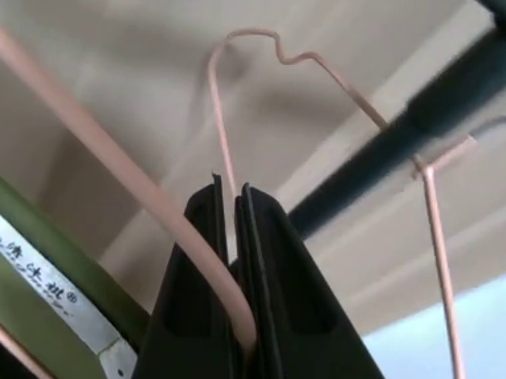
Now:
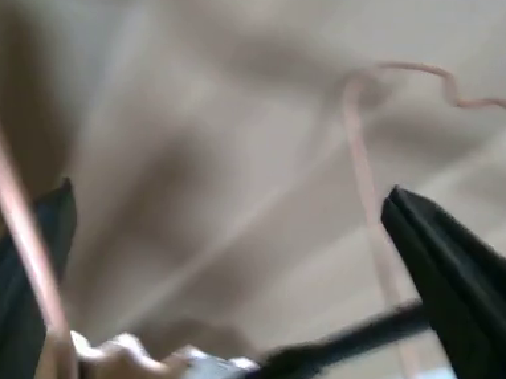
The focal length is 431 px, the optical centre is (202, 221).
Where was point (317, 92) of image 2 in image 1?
[189, 69]
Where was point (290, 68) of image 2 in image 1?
[157, 47]
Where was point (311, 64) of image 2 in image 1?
[177, 42]
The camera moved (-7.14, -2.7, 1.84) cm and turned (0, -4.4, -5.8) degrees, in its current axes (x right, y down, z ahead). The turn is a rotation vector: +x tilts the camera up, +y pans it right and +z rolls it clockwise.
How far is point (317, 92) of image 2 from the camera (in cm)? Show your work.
In image 1: (189, 69)
Lens distortion: small
Without the rotation = (189, 69) rotated by (0, 4.4, 5.8) degrees = (238, 70)
Shift in x = 238 - 317 = -79 px
Pixels from centre = 238 - 202 = 36 px
Depth = (focal length × move right - pixels from centre × move ahead) / shift = (431 × (-7.14) - 36 × 1.84) / (-79) = (-3077.34 - 66.24) / (-79) = -3143.58 / (-79) = 39.8 cm
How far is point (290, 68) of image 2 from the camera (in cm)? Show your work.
In image 1: (157, 47)
Lens distortion: small
Without the rotation = (157, 47) rotated by (0, 4.4, 5.8) degrees = (208, 46)
Shift in x = 208 - 290 = -82 px
Pixels from centre = 208 - 202 = 6 px
Depth = (focal length × move right - pixels from centre × move ahead) / shift = (431 × (-7.14) - 6 × 1.84) / (-82) = (-3077.34 - 11.04) / (-82) = -3088.38 / (-82) = 37.7 cm
